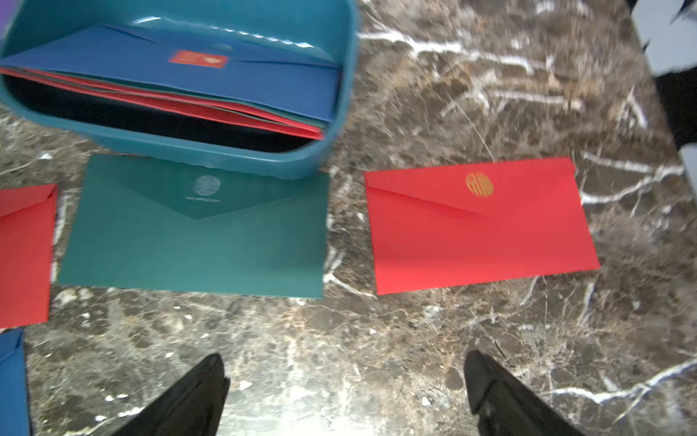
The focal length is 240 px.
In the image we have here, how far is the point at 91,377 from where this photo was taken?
0.630 ft

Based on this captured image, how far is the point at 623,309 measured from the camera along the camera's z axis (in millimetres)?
233

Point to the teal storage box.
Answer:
(211, 160)

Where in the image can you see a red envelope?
(479, 226)

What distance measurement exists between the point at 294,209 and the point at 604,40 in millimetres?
420

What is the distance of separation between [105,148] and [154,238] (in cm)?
9.4

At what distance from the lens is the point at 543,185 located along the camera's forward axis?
0.252 m

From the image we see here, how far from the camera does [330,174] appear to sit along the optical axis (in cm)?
23.9

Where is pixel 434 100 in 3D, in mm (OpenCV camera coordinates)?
(96, -124, 263)

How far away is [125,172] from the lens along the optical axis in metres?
0.224

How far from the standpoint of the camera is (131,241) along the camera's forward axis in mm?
213

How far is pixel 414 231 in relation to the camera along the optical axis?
0.233 metres

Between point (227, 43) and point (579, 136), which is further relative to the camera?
point (579, 136)

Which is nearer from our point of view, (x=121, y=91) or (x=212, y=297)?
(x=121, y=91)

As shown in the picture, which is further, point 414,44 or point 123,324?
point 414,44

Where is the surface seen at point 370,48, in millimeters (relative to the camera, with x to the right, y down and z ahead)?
(28, -181, 270)

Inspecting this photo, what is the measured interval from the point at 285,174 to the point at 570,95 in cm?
33.1

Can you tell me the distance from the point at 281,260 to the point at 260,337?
62 mm

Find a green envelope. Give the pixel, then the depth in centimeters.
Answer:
(196, 245), 21.7 centimeters

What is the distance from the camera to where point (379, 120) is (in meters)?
0.254
